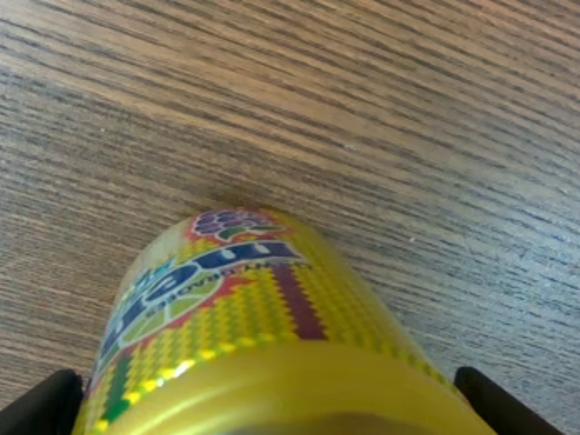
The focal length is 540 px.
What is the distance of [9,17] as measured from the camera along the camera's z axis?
0.109 m

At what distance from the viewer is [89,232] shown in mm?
122

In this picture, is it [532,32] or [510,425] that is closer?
[510,425]

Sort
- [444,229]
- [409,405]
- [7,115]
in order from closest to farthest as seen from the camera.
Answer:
1. [409,405]
2. [7,115]
3. [444,229]

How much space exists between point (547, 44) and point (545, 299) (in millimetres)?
66

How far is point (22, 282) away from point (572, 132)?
13.9 centimetres

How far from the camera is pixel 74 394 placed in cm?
9.0

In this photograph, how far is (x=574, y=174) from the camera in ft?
0.462

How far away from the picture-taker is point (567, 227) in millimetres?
144

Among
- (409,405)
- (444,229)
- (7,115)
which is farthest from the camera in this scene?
(444,229)

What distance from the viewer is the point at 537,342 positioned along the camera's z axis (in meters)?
0.151

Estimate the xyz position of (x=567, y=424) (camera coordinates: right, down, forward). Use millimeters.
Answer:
(80, 60, 160)

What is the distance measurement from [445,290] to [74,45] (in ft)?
0.351

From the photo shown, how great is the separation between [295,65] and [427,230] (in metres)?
0.052

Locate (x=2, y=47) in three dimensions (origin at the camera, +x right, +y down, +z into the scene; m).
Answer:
(-0.060, -0.036, 0.110)

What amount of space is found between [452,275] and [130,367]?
95 mm

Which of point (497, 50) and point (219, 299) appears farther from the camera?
point (497, 50)

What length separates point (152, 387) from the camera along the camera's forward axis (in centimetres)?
6.3

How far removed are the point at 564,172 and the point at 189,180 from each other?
95 mm

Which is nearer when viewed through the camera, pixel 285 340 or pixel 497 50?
pixel 285 340

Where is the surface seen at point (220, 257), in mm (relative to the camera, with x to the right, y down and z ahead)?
(-12, 7, 93)

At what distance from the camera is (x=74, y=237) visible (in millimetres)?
122

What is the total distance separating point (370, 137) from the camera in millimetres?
129
